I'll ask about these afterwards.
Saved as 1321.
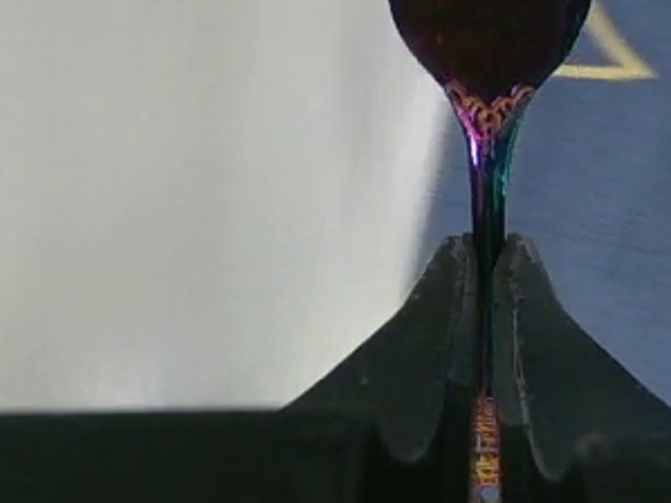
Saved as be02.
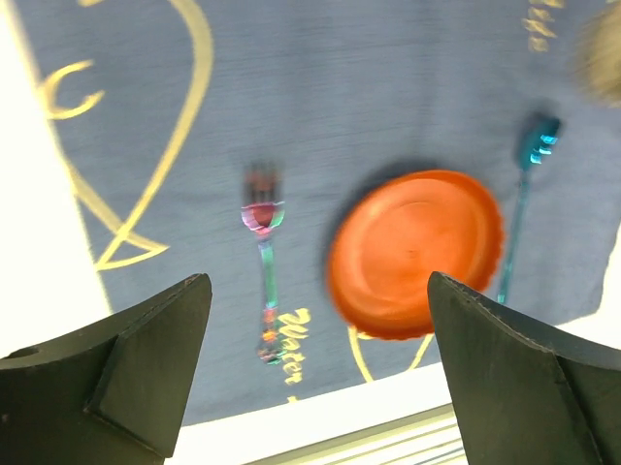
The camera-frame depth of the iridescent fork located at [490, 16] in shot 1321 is 125 mm.
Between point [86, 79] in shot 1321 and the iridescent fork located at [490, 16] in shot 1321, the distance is 184 mm.
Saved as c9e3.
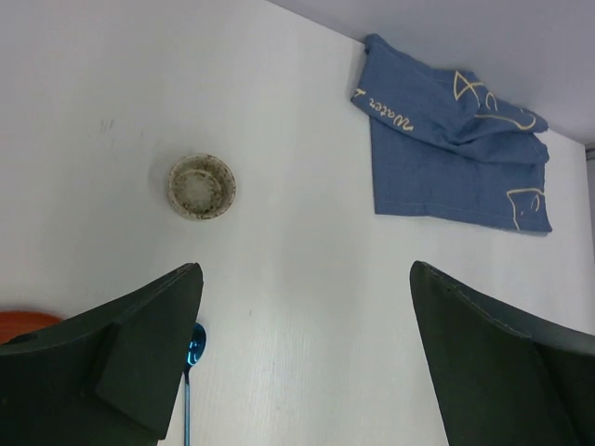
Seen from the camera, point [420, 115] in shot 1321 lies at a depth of 261 mm.
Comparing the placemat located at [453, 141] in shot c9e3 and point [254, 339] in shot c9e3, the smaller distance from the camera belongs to point [254, 339] in shot c9e3.
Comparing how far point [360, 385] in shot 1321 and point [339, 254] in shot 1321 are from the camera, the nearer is point [360, 385] in shot 1321.
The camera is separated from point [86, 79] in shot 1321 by 280 mm.
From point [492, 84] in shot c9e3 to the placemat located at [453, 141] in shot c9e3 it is 160 mm.
